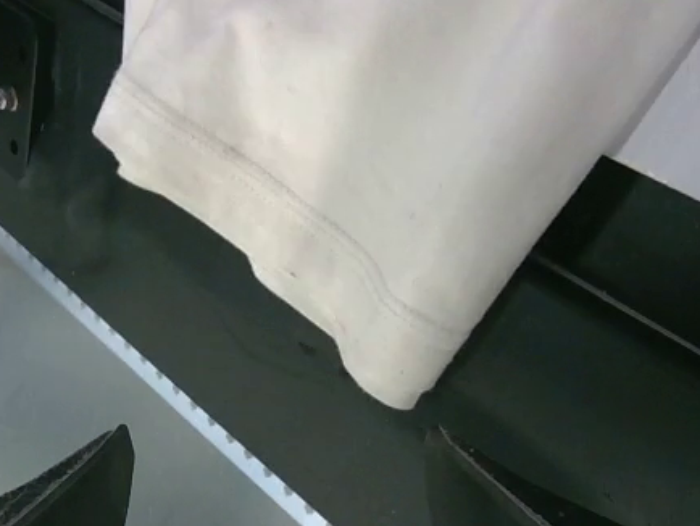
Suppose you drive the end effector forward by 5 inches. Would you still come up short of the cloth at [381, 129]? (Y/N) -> N
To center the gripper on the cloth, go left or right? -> Right
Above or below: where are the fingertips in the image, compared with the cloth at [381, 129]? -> Below
